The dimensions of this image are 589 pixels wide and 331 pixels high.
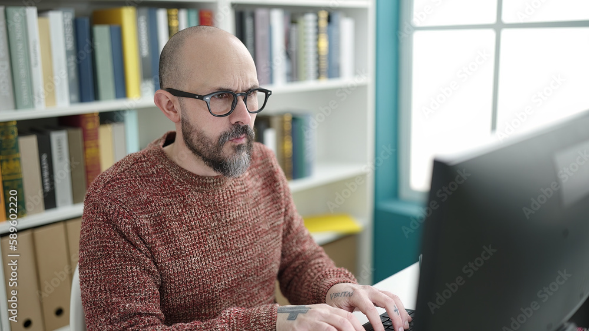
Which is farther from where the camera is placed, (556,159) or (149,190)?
(149,190)

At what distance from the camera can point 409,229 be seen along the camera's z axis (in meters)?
2.62

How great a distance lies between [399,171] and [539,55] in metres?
0.91

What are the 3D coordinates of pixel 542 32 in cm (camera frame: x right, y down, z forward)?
(107, -57, 226)

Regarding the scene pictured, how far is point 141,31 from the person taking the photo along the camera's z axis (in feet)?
6.02

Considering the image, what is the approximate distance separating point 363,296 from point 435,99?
1772 mm

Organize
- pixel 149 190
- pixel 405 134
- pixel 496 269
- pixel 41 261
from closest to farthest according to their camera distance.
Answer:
pixel 496 269 → pixel 149 190 → pixel 41 261 → pixel 405 134

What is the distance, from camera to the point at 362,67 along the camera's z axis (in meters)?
2.58

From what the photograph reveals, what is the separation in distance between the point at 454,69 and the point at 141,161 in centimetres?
181

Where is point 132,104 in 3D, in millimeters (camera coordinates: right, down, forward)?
(-562, -212, 1822)

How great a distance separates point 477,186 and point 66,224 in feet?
5.04

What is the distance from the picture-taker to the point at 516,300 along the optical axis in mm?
705

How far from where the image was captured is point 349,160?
2.73 m

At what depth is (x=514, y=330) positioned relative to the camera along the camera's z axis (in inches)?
28.5

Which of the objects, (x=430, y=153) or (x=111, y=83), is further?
(x=430, y=153)

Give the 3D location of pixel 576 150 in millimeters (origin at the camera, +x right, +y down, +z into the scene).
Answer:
(397, -22, 741)

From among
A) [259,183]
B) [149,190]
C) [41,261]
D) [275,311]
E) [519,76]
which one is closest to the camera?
[275,311]

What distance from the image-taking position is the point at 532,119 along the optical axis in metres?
2.32

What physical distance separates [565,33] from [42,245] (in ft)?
7.12

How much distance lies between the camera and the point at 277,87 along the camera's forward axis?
2178mm

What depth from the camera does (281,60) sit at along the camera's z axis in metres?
2.25

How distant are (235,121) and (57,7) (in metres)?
1.01
